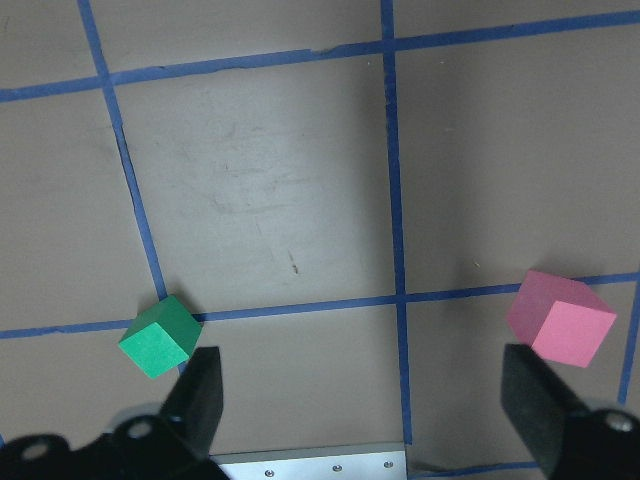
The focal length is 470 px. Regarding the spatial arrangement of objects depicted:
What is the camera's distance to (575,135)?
0.41 m

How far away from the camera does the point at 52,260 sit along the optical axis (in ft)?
1.50

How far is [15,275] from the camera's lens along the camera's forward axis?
0.46 metres

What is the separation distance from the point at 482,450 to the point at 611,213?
310mm

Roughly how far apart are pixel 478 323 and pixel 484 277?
5.4cm

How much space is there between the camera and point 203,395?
124 millimetres

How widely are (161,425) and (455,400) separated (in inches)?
18.94

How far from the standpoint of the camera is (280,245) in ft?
1.48

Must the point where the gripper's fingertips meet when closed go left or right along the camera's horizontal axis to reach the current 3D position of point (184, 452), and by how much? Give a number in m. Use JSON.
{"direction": "left", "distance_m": 0.038}

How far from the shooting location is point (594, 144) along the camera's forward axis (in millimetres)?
412

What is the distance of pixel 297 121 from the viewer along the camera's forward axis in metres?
0.41

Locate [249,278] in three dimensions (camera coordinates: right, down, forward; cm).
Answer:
(-7.8, 4.0, 46.5)

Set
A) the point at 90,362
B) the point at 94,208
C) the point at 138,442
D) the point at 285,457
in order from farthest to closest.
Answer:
the point at 285,457 → the point at 90,362 → the point at 94,208 → the point at 138,442

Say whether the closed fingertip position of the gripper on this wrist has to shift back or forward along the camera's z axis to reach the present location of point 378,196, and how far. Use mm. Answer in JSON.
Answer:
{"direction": "forward", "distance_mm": 273}

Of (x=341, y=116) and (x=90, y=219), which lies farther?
(x=90, y=219)

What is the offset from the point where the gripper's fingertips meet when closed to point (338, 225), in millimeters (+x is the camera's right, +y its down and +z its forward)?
(-2, -51, 284)

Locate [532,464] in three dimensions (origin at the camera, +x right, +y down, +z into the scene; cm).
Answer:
(24.7, 27.3, 56.3)

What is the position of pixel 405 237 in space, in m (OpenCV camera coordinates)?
(0.074, -0.001, 0.448)

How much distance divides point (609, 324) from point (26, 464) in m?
0.45

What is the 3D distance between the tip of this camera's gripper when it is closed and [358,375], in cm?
37.0

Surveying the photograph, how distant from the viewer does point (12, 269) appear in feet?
1.51

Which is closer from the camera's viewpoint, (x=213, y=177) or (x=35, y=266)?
(x=213, y=177)

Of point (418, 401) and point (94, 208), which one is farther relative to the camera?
point (418, 401)

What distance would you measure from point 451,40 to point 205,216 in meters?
0.26

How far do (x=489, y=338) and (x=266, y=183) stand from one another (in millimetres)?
282

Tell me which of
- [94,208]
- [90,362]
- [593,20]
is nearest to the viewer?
[593,20]

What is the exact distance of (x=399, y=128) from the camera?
40.8 cm
